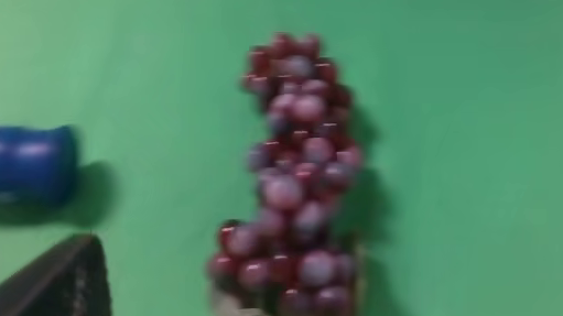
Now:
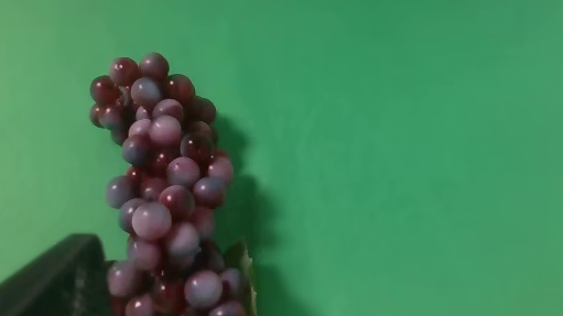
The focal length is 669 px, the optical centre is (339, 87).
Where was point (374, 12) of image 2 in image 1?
[528, 33]
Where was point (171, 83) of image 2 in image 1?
[322, 65]
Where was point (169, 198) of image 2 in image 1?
[302, 174]
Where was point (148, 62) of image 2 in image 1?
[305, 41]
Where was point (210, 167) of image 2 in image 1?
[340, 153]
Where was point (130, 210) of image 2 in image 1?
[264, 177]
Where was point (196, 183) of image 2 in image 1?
[327, 165]
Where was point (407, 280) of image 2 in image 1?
[512, 310]
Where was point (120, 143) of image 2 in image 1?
[264, 112]
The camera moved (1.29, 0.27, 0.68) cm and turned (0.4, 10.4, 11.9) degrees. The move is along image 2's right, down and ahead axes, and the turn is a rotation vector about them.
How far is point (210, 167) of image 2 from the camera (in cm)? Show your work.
In image 1: (340, 153)
Lens distortion: small
Corrected for the turn = (340, 153) rotated by (-0.4, -10.4, -11.9) degrees = (233, 170)
Shift in x = 233 − 210 = 23 px
Pixels from centre = 233 − 339 = -106 px
Depth = (focal length × move right − pixels from centre × move ahead) ÷ shift = (669 × 1.29 − (-106) × 0.68) ÷ 23 = (863.01 − (-72.08)) ÷ 23 = 935.09 ÷ 23 = 40.7 cm
